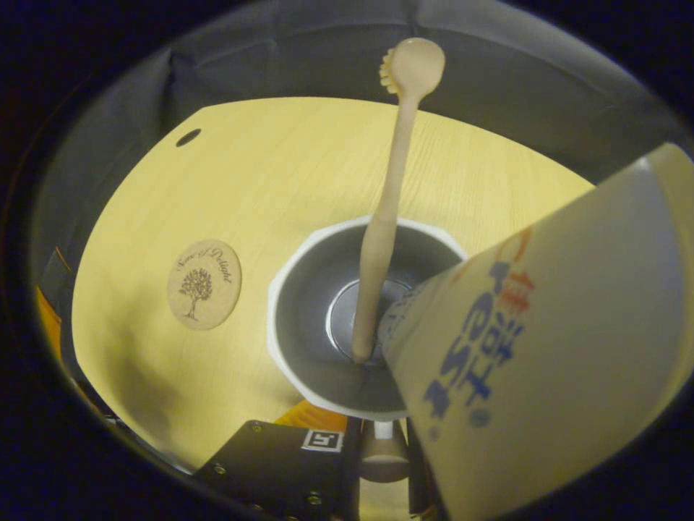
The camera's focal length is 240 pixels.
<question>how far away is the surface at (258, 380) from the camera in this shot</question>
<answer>I'd say 15.9 cm.</answer>
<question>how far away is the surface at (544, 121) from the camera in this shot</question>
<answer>I'd say 20.1 cm.</answer>
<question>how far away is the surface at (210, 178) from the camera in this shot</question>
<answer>I'd say 24.5 cm.</answer>
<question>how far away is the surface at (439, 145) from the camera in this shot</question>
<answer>I'd say 24.0 cm.</answer>
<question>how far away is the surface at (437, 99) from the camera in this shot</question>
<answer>I'd say 28.1 cm.</answer>
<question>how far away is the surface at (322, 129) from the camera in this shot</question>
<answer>I'd say 26.1 cm.</answer>
